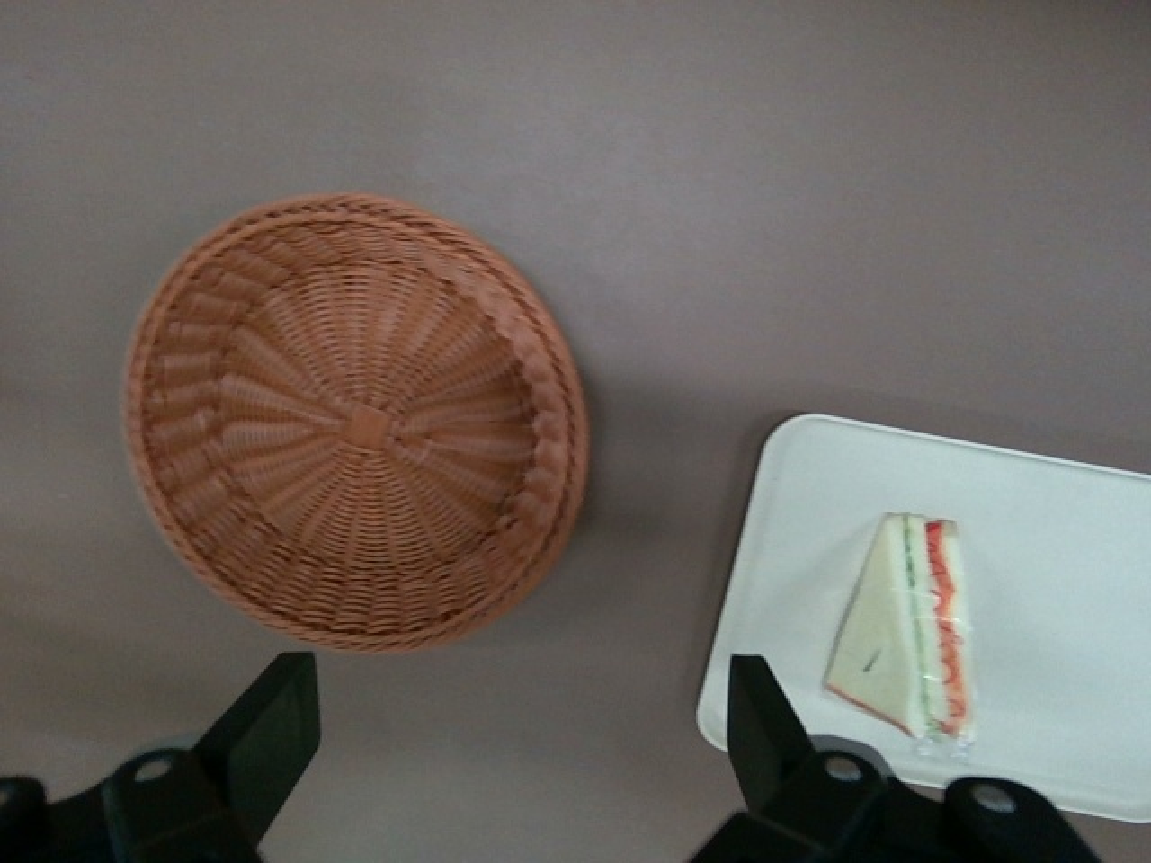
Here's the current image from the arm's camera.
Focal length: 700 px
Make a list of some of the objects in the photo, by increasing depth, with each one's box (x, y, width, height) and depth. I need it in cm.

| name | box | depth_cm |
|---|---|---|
| brown wicker basket | [126, 194, 462, 457] | 46.6 |
| white tray | [698, 415, 453, 407] | 49.0 |

